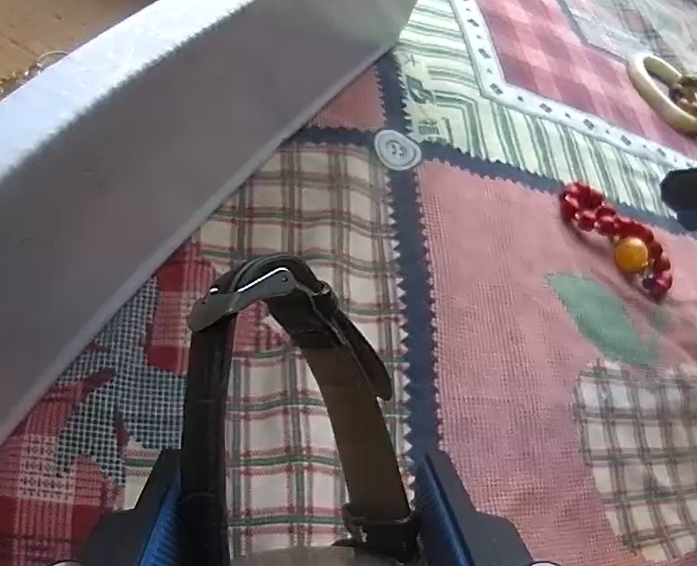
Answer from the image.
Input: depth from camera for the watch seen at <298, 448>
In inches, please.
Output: Relative to the camera, the watch seen at <298, 448> sits at a depth of 6.8 inches.
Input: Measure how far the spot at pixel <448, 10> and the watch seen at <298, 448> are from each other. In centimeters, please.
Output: As the crow flies, the spot at pixel <448, 10> to the watch seen at <298, 448> is 29.1 centimeters.
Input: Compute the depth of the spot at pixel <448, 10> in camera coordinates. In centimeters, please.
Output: The distance between the lens and the spot at pixel <448, 10> is 33.8 centimeters.
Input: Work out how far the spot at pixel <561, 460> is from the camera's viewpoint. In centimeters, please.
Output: The estimated depth of the spot at pixel <561, 460> from the camera is 20.5 centimeters.
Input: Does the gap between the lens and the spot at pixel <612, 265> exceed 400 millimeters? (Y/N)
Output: N.
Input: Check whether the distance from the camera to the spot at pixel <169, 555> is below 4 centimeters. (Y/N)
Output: N.
